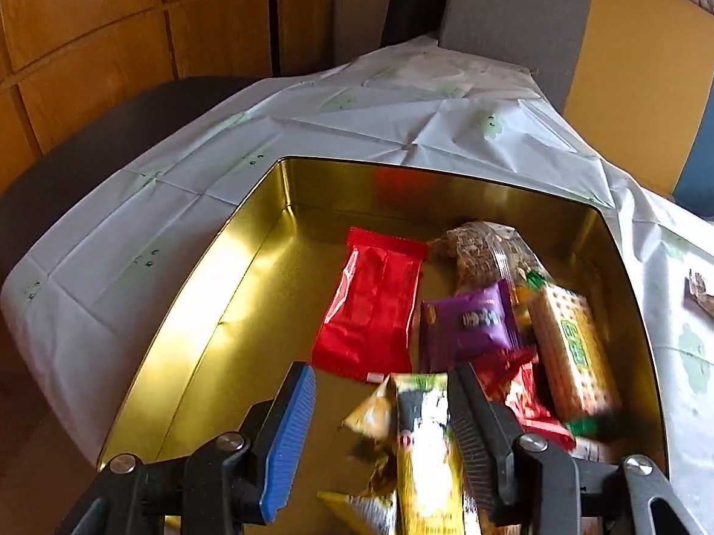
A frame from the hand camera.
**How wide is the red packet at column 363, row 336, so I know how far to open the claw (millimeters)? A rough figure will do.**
approx. 53 mm

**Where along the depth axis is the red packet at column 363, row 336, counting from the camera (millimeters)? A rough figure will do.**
approx. 227 mm

